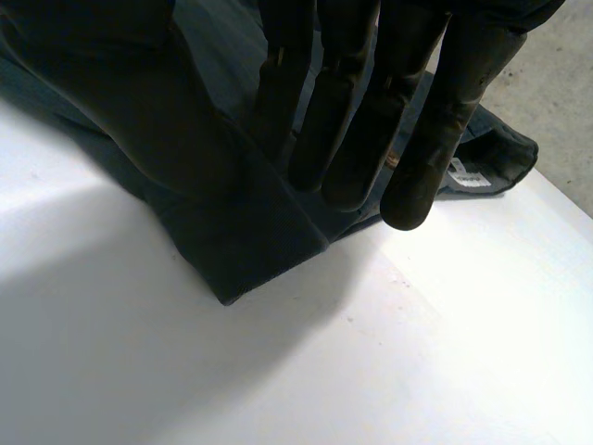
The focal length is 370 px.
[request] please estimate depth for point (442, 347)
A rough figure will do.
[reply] about 25 centimeters
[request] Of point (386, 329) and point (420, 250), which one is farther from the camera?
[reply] point (420, 250)
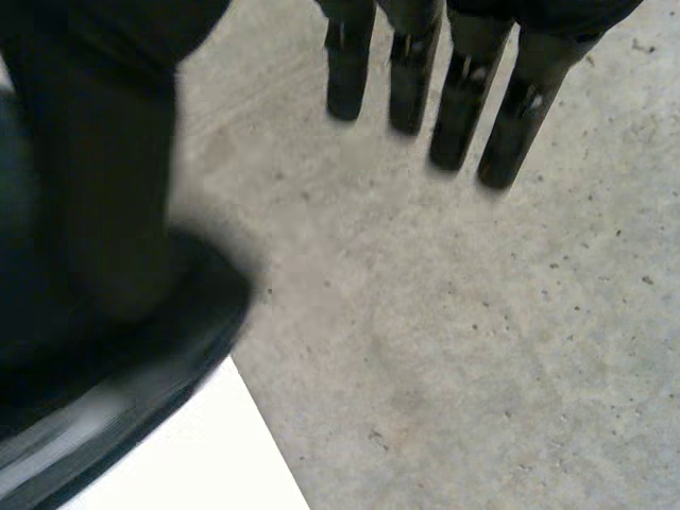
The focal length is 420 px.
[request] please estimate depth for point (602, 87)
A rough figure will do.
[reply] about 45 centimeters
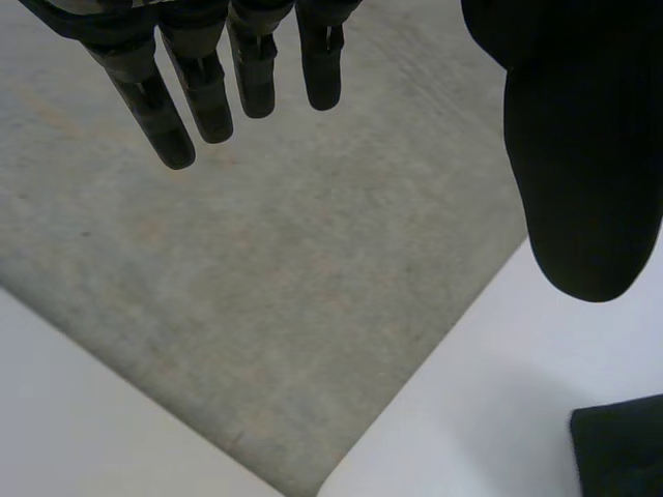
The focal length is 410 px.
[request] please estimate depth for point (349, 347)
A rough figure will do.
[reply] about 56 centimeters
